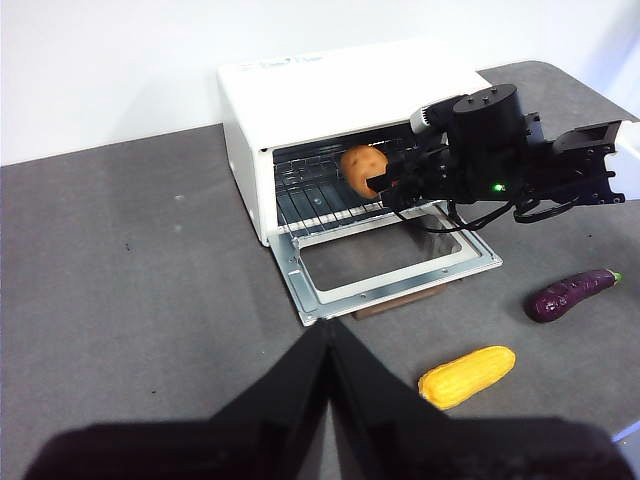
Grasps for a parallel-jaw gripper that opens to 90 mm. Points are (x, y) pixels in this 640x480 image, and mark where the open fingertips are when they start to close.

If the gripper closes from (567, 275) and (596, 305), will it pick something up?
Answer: Yes

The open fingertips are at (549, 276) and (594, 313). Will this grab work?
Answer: Yes

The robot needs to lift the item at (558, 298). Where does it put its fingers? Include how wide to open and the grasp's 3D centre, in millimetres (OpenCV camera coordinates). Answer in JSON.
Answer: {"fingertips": [[556, 279], [588, 309]], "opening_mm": 56, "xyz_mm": [339, 75, 634]}

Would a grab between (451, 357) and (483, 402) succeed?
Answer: Yes

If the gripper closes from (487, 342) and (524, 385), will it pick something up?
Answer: No

